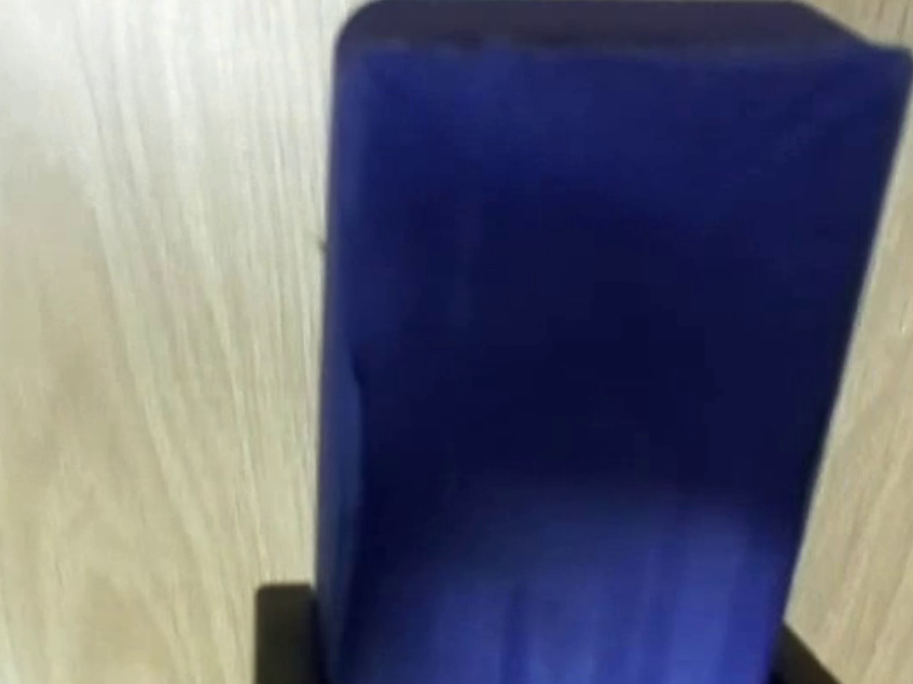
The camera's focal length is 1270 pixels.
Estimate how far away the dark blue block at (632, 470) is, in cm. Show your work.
Real size ≈ 4.9 cm
Edges: (322, 458), (812, 478)
Size in the image = √((812 - 322)² + (478 - 458)²) = 490 px
Depth = focal length × real size / size in the image = 1270 × 4.9 / 490 = 12.7 cm
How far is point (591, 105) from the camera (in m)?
0.114
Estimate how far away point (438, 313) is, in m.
0.123
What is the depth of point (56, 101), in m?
0.332
